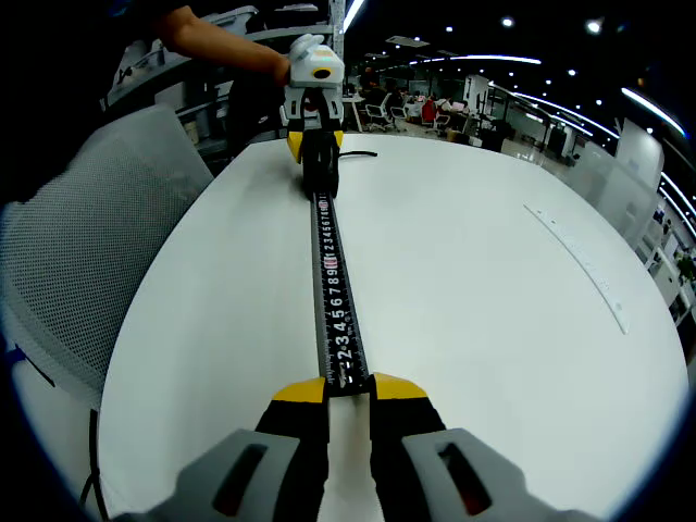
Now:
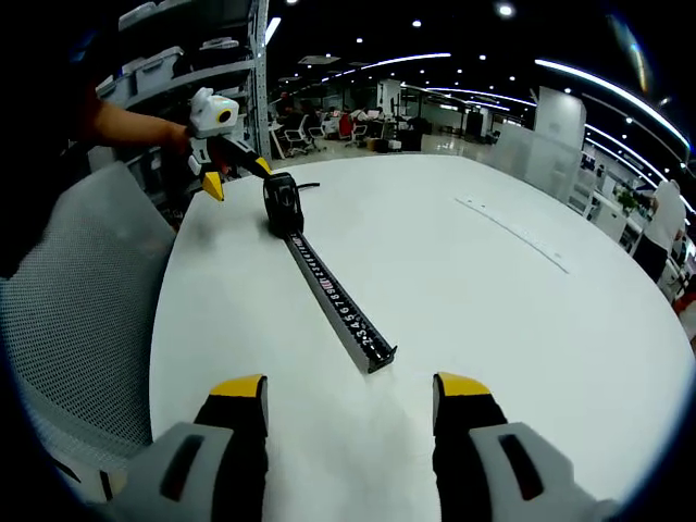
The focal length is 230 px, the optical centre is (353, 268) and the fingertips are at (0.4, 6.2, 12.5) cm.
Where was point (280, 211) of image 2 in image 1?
[312, 168]
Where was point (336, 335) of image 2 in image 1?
[314, 326]
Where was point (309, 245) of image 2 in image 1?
[334, 211]
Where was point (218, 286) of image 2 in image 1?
[225, 236]
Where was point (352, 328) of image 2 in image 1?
[334, 330]
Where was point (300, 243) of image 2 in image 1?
[326, 207]
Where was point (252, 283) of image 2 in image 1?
[258, 240]
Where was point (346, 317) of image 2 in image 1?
[334, 312]
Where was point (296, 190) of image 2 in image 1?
[335, 149]
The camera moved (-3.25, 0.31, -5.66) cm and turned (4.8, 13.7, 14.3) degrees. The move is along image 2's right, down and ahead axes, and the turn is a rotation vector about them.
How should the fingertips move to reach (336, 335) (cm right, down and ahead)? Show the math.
Same point in image 1: (314, 326)
Lens distortion: small
With the camera's turn undone = (314, 326) rotated by (-4.8, -13.7, -14.3) degrees = (273, 367)
Parallax in x = 273 - 336 = -63 px
Pixels from centre = 273 - 353 = -80 px
Depth = (focal length * move right - pixels from centre * move ahead) / parallax = (230 * (-3.25) - (-80) * (-5.66)) / (-63) = (-747.5 - 452.8) / (-63) = -1200.3 / (-63) = 19.1 cm
Right of the camera ≈ -1.4 cm
Down from the camera ≈ 5.7 cm
Offset = (right, down, depth) - fingertips = (-1.4, 5.7, 19.1) - (0.4, 6.2, 12.5) = (-1.8, -0.5, 6.6) cm
Between the fingers? no
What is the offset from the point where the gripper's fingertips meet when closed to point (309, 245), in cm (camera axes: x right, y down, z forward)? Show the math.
Same point in image 1: (334, 211)
Lens distortion: small
With the camera's turn undone = (334, 211) rotated by (-4.8, -13.7, -14.3) degrees = (266, 242)
Parallax in x = 266 - 309 = -43 px
Pixels from centre = 266 - 353 = -87 px
Depth = (focal length * move right - pixels from centre * move ahead) / parallax = (230 * (-3.25) - (-87) * (-5.66)) / (-43) = (-747.5 - 492.42) / (-43) = -1239.92 / (-43) = 28.8 cm
Right of the camera ≈ -5.6 cm
Down from the camera ≈ -3.0 cm
Offset = (right, down, depth) - fingertips = (-5.6, -3.0, 28.8) - (0.4, 6.2, 12.5) = (-6.0, -9.2, 16.3) cm
Between the fingers? no
